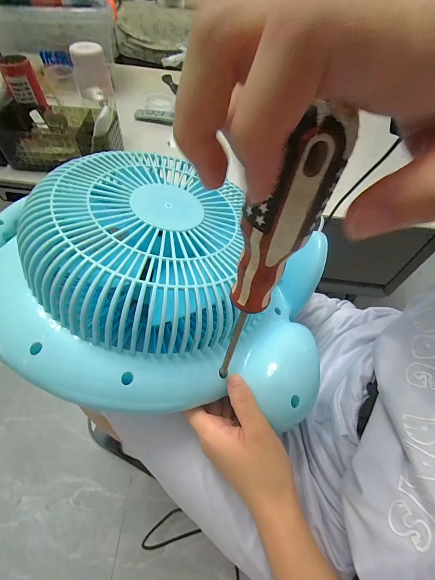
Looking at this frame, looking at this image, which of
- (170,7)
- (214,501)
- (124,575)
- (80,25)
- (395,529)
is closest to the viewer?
(395,529)

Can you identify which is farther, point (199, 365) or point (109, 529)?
point (109, 529)

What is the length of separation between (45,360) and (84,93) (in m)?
0.67

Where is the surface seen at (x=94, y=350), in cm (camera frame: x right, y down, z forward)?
(-10.6, 5.2, 23.9)

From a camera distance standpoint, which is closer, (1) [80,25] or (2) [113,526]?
(2) [113,526]

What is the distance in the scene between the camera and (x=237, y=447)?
238 millimetres

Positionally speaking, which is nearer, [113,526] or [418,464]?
[418,464]

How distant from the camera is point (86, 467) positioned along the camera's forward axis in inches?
26.71

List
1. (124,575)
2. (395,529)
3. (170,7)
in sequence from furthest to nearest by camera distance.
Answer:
(170,7)
(124,575)
(395,529)

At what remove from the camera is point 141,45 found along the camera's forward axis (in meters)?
1.40

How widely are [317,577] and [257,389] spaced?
134 mm

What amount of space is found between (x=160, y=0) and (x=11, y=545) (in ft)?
7.08

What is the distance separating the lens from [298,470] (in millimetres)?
292

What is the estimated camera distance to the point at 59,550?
1.933 feet

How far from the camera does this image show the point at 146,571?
0.57m

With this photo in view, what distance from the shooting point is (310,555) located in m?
0.21

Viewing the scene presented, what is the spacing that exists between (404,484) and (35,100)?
0.89 meters

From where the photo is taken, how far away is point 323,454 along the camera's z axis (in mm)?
289

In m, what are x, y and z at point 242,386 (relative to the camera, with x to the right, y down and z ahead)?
(0.023, 0.089, 0.255)

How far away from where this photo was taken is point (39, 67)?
82.6 cm

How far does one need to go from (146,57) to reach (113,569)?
2000 millimetres

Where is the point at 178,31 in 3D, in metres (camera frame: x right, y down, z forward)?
(-0.187, -1.235, 1.326)

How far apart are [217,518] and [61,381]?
0.696 ft
